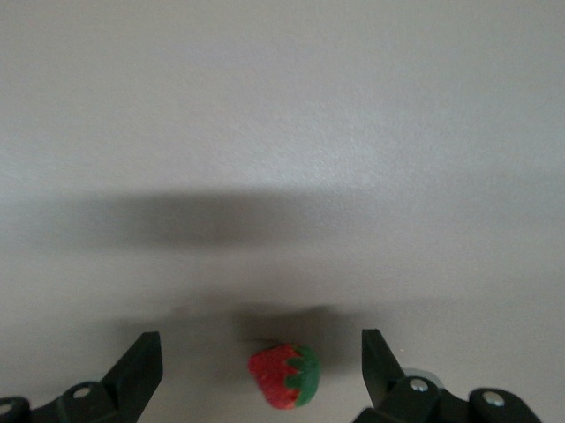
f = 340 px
The estimated width of the strawberry is 3 cm.
